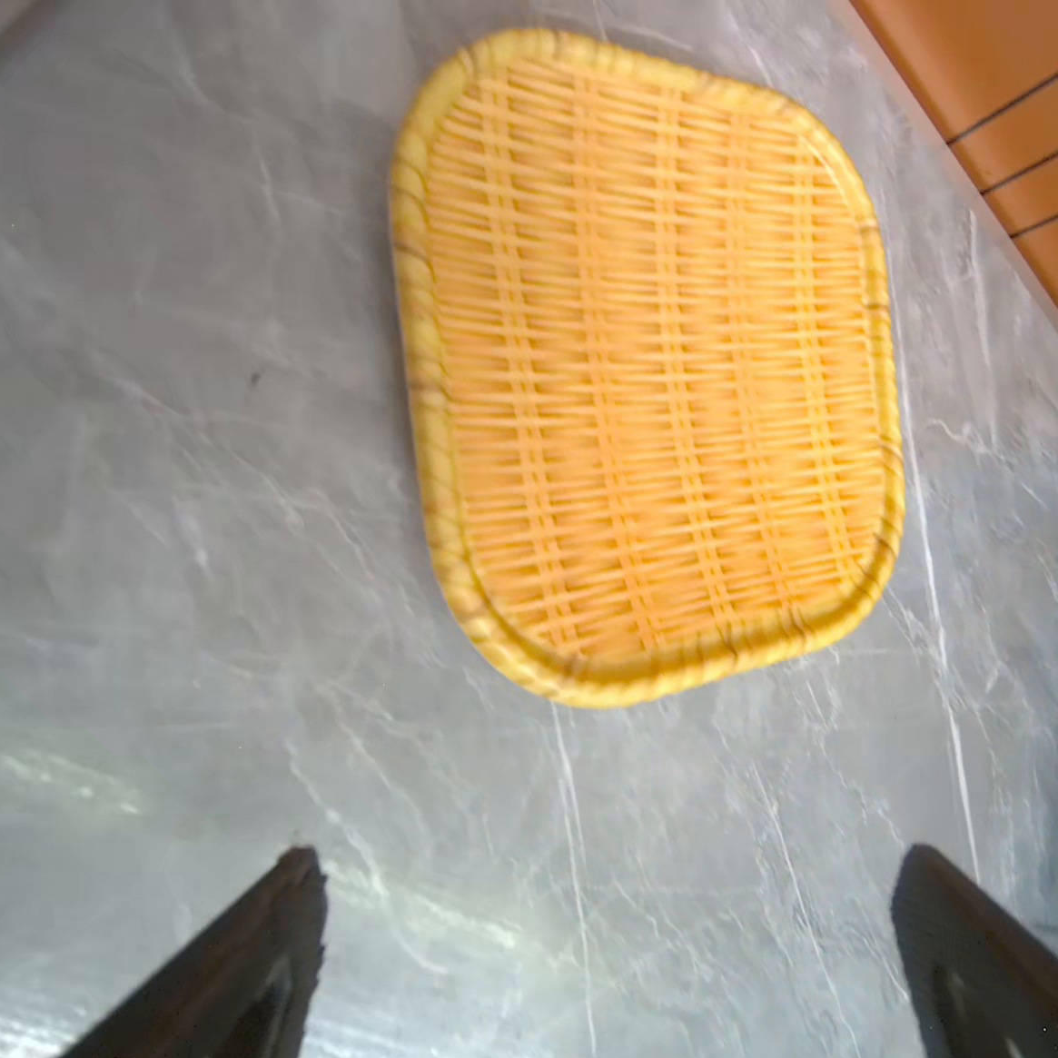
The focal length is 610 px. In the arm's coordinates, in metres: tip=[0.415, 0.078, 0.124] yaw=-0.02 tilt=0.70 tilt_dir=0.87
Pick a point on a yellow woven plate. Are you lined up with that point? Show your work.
Yellow woven plate: at (647, 378)
Where the gripper would land if lowered vertically: (441, 730)
Offset right in the picture ~ 0.070 m
Offset up in the picture ~ 0.111 m
Picture right, in the arm's axes = (cos(yaw), sin(yaw)) = (cos(-0.02), sin(-0.02)) = (1.000, -0.020)
Picture up, in the arm's axes = (-sin(yaw), cos(yaw)) = (0.020, 1.000)
Move = offset right * picture right + offset up * picture up = 0.070 * (1.000, -0.020) + 0.111 * (0.020, 1.000) = (0.072, 0.110) m
New position = tip + move = (0.415, 0.078) + (0.072, 0.110) = (0.487, 0.188) m
Length of the move = sqrt(0.072**2 + 0.110**2) = 0.131 m
Lined up (within 0.02 m)? 0.131 >= 0.02, so no
